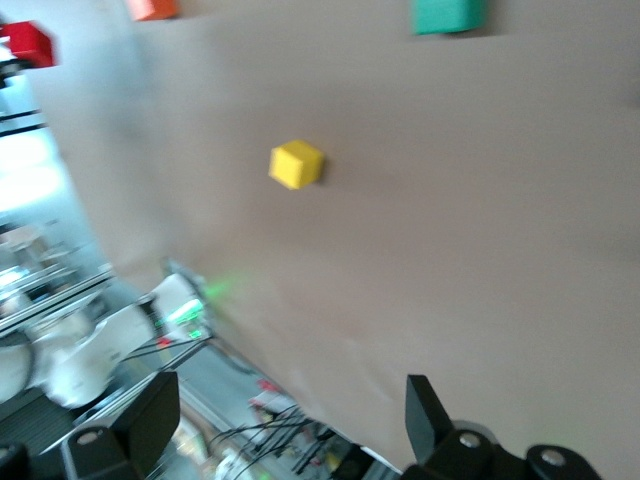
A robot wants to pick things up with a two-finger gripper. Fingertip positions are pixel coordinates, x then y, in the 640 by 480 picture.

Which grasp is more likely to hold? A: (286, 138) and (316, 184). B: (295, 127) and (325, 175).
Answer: A

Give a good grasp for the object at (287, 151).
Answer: [[288, 139], [311, 186]]

